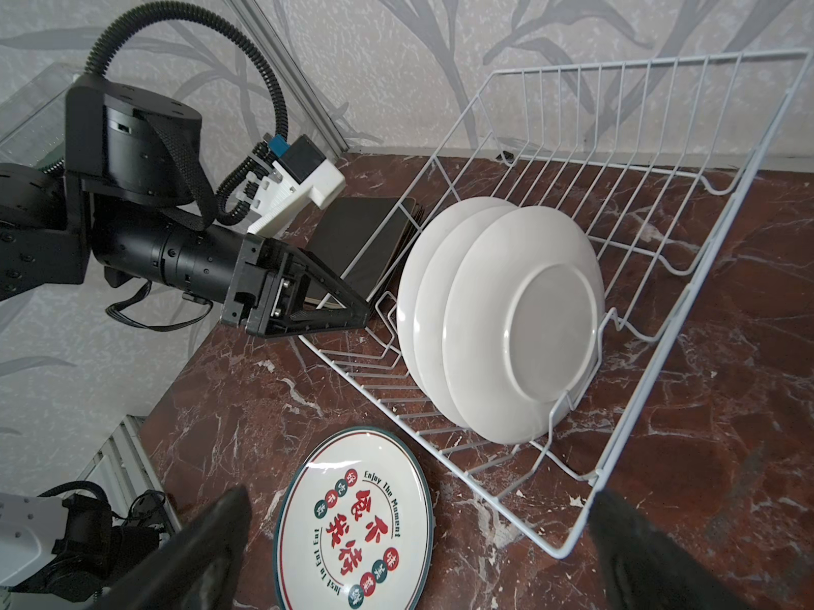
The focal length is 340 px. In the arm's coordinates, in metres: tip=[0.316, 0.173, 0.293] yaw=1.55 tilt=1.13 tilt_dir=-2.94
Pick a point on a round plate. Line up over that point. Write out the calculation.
Round plate: at (354, 530)
Spot straight below the gripper: (548, 544)
Offset right in the image: about -0.202 m
Offset up in the image: about 0.017 m
Image right, in the arm's axes = (cos(yaw), sin(yaw)) = (cos(1.55), sin(1.55)) = (0.021, 1.000)
Image up, in the arm's axes = (-sin(yaw), cos(yaw)) = (-1.000, 0.021)
Move = offset right * image right + offset up * image up = -0.202 * (0.021, 1.000) + 0.017 * (-1.000, 0.021) = (-0.021, -0.202) m
New position = tip + move = (0.316, 0.173) + (-0.021, -0.202) = (0.295, -0.029) m
Length of the move = sqrt((-0.021)^2 + (-0.202)^2) = 0.203 m
Lined up before the move (within 0.02 m)? 0.203 >= 0.02, so no
